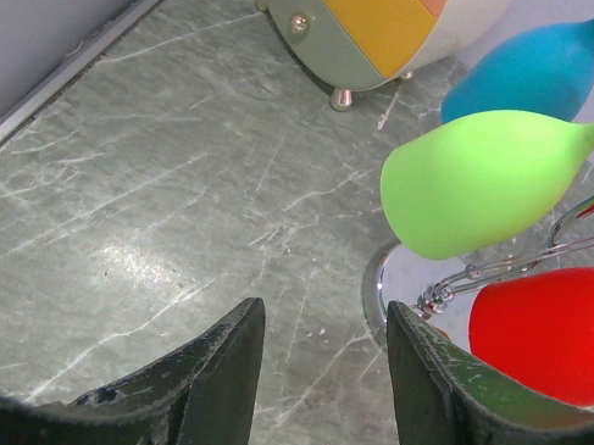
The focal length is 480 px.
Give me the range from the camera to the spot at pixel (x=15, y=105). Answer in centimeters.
44.3
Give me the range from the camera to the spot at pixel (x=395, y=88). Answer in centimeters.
62.9
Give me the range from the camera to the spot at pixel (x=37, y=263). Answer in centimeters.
37.7
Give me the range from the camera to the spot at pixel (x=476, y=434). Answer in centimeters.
6.3
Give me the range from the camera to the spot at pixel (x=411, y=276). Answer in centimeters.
48.2
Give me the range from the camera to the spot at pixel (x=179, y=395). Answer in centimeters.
7.5
